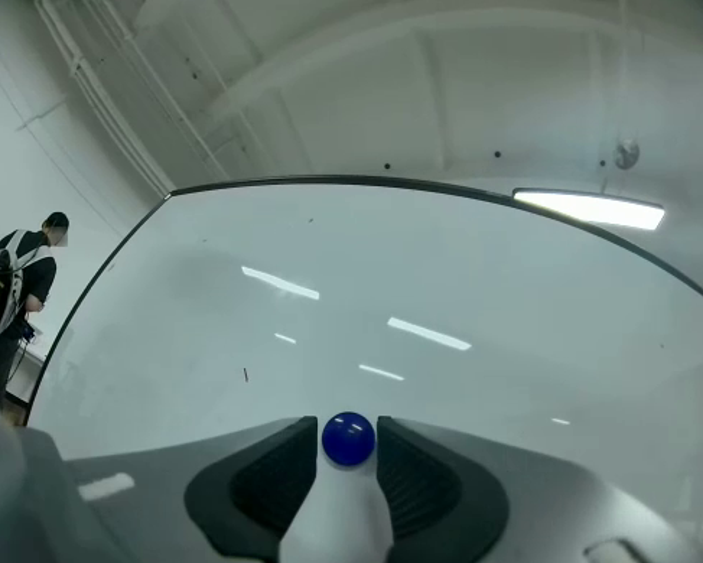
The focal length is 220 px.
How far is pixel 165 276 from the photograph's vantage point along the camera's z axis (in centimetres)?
21.3

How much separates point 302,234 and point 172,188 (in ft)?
8.461

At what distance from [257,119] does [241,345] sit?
283.3cm

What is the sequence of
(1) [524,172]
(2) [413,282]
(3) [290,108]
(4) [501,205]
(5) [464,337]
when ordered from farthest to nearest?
(3) [290,108] > (1) [524,172] > (4) [501,205] > (2) [413,282] > (5) [464,337]

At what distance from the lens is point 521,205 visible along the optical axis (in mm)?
230

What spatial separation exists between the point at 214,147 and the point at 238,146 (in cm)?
34.3

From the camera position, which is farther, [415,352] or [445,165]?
[445,165]

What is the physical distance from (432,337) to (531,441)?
0.095 m

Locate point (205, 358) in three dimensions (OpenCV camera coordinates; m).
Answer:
(-0.115, 0.058, 0.145)

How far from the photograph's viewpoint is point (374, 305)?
161mm

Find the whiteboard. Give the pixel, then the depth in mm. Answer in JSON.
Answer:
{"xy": [462, 302], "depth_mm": 156}

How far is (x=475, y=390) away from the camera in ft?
0.379

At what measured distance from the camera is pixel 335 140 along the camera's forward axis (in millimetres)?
2103

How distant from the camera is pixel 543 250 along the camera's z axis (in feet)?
0.604

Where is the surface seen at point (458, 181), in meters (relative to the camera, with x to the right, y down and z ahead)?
(0.990, -0.953, 1.875)

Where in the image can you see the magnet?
(347, 438)

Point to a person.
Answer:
(20, 282)

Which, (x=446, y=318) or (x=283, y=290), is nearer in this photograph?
(x=446, y=318)

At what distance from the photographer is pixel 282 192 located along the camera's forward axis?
0.285 meters

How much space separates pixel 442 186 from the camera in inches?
10.21
